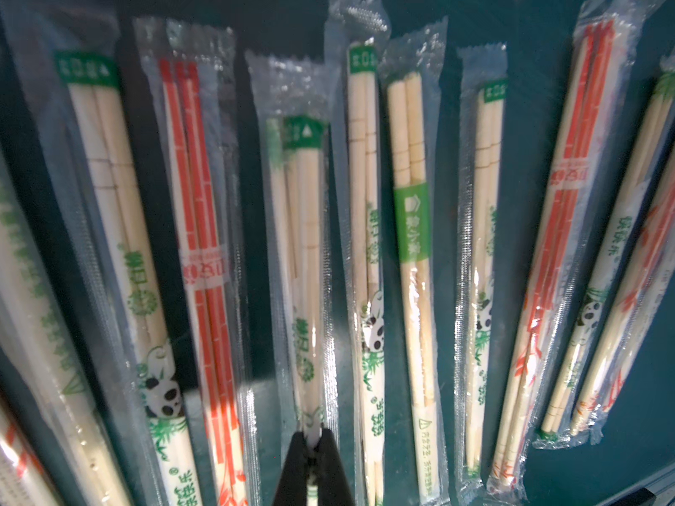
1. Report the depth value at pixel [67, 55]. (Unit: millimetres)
About 61 millimetres.
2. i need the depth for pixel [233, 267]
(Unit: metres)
Somewhere near 0.089 metres.
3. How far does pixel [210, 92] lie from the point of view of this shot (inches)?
The camera is 2.9 inches from pixel [210, 92].
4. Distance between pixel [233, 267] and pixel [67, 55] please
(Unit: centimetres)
They're about 6.1 centimetres apart.
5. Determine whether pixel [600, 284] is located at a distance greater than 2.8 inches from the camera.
Yes.
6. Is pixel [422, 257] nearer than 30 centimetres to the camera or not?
Yes.
